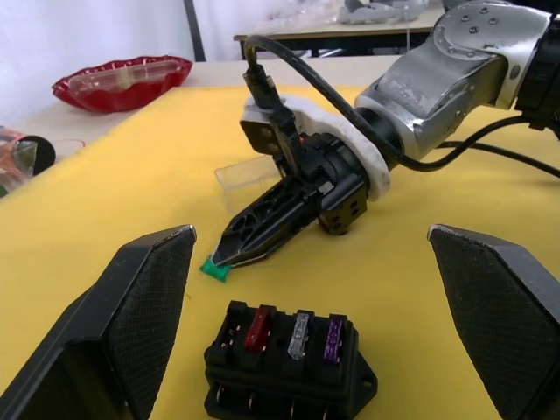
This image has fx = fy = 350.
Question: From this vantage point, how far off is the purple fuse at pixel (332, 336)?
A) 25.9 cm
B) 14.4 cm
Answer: B

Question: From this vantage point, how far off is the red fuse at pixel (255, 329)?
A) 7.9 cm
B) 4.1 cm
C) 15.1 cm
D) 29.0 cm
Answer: C

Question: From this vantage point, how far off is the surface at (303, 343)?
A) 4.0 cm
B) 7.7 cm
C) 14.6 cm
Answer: C

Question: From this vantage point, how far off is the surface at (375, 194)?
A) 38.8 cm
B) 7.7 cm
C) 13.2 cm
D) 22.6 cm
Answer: D

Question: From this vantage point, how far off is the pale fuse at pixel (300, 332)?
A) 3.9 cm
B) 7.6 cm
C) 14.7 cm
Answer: C

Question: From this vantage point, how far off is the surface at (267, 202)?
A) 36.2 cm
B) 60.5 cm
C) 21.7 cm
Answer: C

